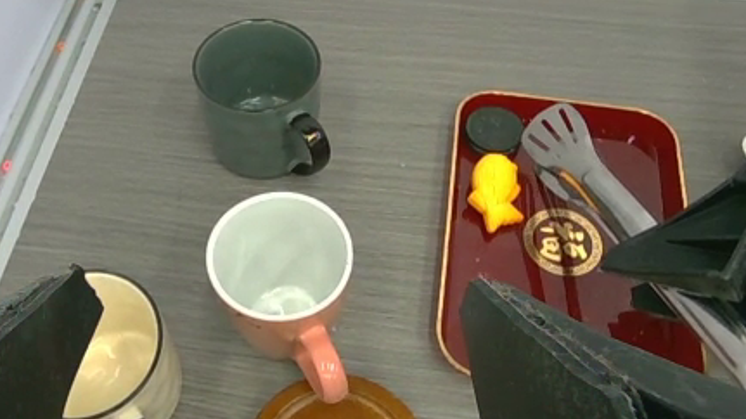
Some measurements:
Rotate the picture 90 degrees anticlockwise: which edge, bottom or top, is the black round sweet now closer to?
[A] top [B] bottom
A
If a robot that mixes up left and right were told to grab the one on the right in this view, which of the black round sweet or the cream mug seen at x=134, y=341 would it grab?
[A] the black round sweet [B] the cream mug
B
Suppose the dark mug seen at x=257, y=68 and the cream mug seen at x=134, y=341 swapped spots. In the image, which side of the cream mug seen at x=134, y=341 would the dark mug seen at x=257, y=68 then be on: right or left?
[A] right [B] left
B
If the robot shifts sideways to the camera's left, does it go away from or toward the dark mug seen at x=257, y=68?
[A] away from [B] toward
B
